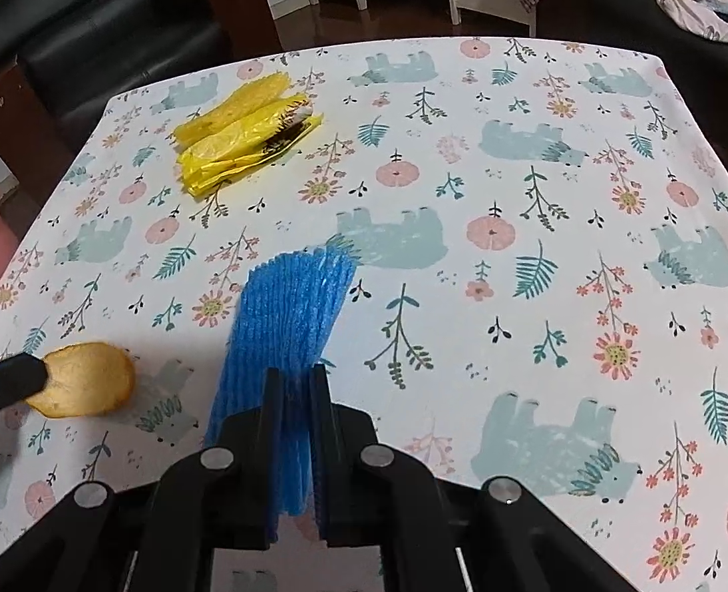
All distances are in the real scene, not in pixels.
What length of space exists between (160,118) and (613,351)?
0.354 metres

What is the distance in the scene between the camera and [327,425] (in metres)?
0.093

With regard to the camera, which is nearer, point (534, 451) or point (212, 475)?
point (212, 475)

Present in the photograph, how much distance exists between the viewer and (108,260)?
0.693 feet

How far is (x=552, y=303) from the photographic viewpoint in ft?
0.521

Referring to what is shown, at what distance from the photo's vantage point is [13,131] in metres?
0.679

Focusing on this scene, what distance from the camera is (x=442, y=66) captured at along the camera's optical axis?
10.40 inches

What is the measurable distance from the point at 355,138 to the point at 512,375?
0.164m

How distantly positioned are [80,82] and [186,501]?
128.2 centimetres

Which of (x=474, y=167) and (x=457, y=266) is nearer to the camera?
(x=457, y=266)

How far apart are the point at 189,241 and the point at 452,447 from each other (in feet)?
0.556

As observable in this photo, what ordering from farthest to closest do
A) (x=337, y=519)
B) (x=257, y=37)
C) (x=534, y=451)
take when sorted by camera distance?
1. (x=257, y=37)
2. (x=534, y=451)
3. (x=337, y=519)

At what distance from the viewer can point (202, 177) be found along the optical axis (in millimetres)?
217

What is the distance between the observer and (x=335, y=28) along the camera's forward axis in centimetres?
151.2

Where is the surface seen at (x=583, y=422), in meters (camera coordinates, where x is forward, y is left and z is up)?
(0.130, -0.082, -0.046)

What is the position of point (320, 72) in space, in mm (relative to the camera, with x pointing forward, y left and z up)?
(280, 29, 171)

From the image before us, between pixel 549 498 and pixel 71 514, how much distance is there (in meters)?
0.137

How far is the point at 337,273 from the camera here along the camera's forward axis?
0.135m

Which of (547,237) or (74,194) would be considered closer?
(547,237)

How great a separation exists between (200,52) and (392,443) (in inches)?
45.36

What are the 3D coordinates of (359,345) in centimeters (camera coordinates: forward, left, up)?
(16.1, 0.2, -1.9)

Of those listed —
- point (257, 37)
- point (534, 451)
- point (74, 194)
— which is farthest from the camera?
point (257, 37)

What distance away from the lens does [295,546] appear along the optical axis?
0.120 metres
